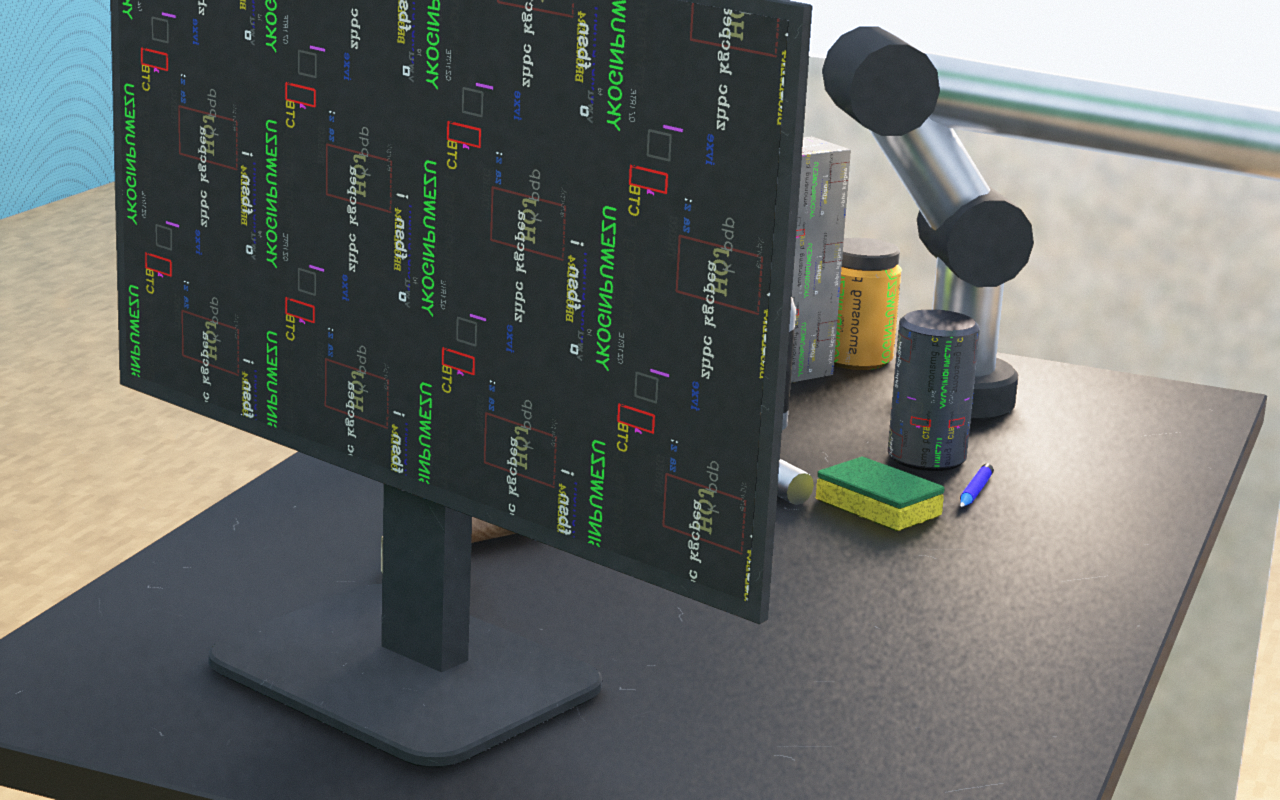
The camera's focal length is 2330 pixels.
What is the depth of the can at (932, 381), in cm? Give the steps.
Real size ≈ 13.2 cm
Edge pixels: (924, 470), (940, 310)
Size in the image = √((940 − 924)² + (470 − 310)²) = 161 px
Distance = focal length × real size ÷ size in the image = 2330 × 13.2 ÷ 161 = 191.0 cm
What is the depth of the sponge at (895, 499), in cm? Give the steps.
Real size ≈ 10.1 cm
Edge pixels: (818, 471), (939, 515)
Size in the image = √((939 − 818)² + (515 − 471)²) = 129 px
Distance = focal length × real size ÷ size in the image = 2330 × 10.1 ÷ 129 = 182.4 cm
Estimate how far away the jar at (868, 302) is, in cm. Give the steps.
Real size ≈ 12.1 cm
Edge pixels: (863, 369), (873, 239)
Size in the image = √((873 − 863)² + (369 − 239)²) = 130 px
Distance = focal length × real size ÷ size in the image = 2330 × 12.1 ÷ 130 = 216.9 cm
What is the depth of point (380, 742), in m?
1.416
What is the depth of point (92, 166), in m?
6.314
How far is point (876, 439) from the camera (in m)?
1.994
